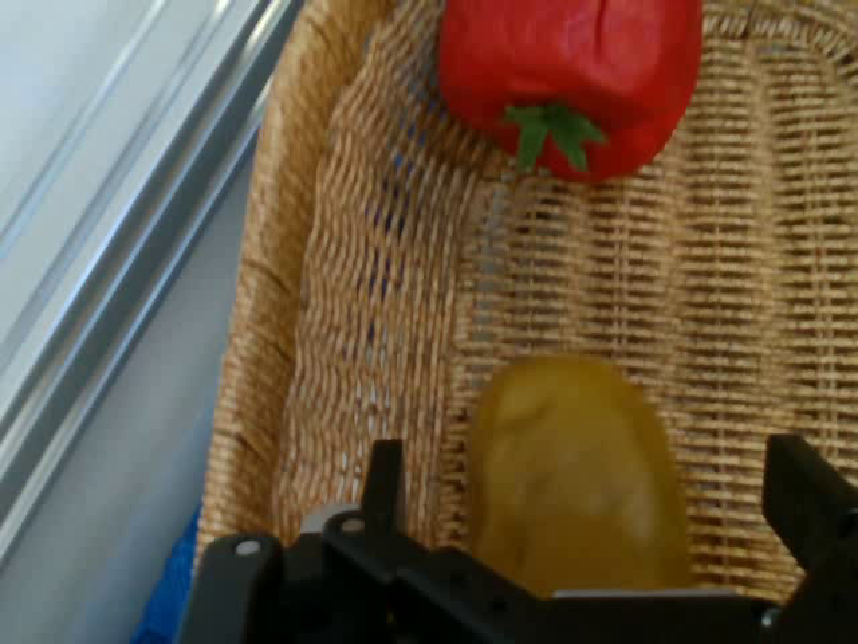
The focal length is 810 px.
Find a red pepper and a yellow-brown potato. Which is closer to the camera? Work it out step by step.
Red pepper: pixel (570, 74), depth ≈ 21.0 cm
Yellow-brown potato: pixel (578, 471), depth ≈ 18.2 cm
Comparison: 18.2 < 21.0
Closer to the camera: yellow-brown potato
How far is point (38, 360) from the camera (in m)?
0.310
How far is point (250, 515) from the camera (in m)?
0.192
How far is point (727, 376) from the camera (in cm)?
23.9
